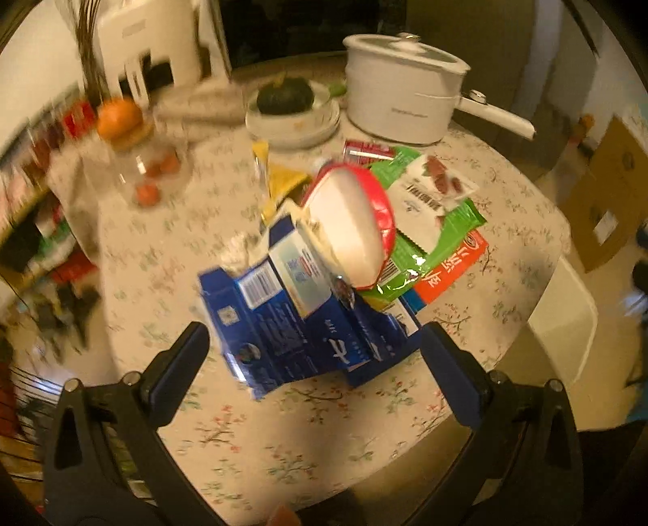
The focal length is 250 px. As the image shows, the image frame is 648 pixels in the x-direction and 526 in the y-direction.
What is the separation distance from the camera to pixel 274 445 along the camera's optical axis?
18.0 centimetres

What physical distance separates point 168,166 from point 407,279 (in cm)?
40.9

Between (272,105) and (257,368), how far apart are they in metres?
0.36

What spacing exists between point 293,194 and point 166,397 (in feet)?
0.71

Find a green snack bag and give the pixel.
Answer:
(441,238)

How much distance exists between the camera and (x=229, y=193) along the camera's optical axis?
34.8cm

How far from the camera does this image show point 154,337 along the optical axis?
23.4cm

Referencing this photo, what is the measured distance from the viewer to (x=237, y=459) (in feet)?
0.56

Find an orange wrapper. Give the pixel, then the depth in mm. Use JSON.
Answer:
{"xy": [449, 271], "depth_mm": 202}

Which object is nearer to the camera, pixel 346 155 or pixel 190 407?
pixel 190 407

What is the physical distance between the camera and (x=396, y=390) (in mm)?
205

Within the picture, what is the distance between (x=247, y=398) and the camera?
0.20 meters

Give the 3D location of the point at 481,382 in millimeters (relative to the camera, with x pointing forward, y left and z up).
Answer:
(62, -58, -44)

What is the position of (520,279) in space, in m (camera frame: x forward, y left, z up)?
(0.251, -0.281, -0.034)

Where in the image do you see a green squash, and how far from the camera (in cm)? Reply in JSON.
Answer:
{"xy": [287, 101], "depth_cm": 33.4}

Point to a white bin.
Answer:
(567, 323)

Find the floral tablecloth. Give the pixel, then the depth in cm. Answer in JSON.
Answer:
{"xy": [291, 429], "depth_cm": 18.9}

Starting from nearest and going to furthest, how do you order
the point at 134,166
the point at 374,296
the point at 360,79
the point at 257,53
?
the point at 374,296
the point at 134,166
the point at 360,79
the point at 257,53

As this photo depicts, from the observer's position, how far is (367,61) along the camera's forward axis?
0.938 feet

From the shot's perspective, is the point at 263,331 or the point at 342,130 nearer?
the point at 263,331

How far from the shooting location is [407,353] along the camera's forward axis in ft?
0.67

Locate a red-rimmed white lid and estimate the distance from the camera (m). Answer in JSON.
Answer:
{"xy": [352, 218], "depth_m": 0.186}

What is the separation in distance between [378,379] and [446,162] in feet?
1.22
